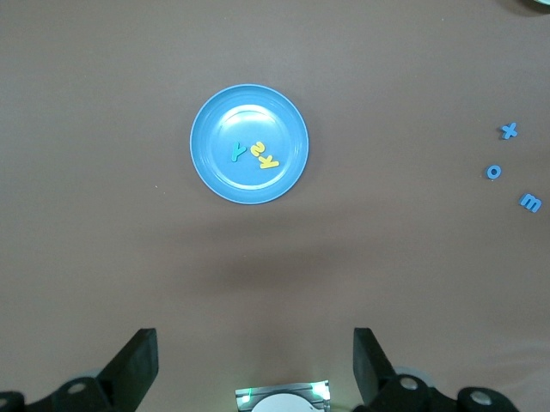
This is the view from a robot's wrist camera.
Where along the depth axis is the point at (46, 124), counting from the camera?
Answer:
Around 560 millimeters.
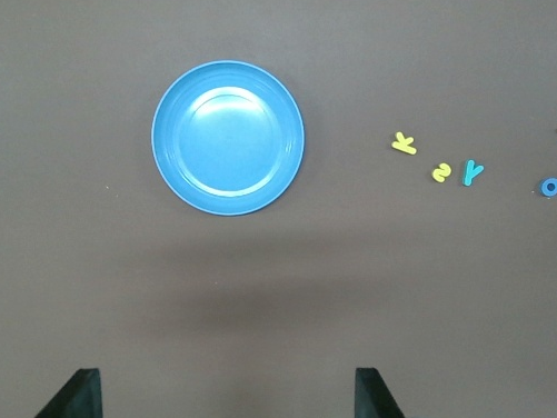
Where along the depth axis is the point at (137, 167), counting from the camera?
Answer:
Around 581 millimeters.
